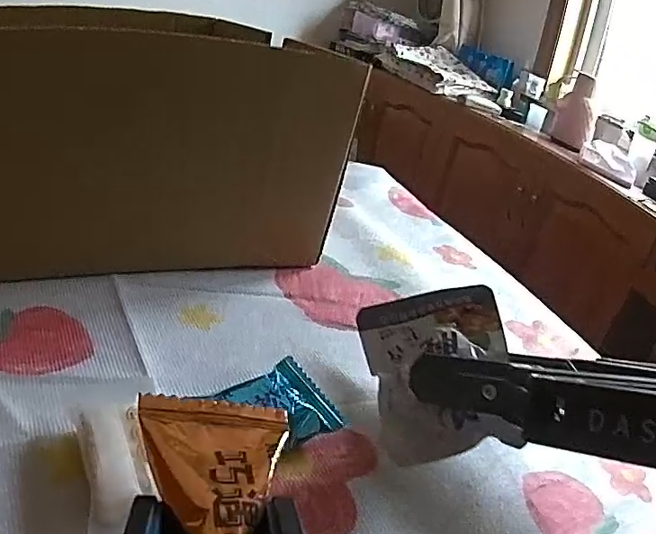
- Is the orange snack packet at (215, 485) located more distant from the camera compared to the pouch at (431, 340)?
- no
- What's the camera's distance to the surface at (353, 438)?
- The distance from the camera to the surface at (353, 438) is 0.204 meters.
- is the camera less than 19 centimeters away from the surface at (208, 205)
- no
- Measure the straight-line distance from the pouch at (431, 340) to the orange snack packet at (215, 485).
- The pouch at (431, 340) and the orange snack packet at (215, 485) are 0.130 meters apart.
